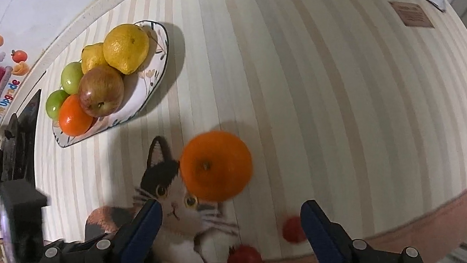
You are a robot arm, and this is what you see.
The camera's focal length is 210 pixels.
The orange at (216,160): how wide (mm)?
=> Something like 62 mm.
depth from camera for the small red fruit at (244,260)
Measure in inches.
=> Somewhere near 6.5 in.
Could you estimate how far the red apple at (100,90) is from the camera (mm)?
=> The camera is 194 mm from the red apple at (100,90).
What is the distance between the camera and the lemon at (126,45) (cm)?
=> Estimated at 19.5 cm.
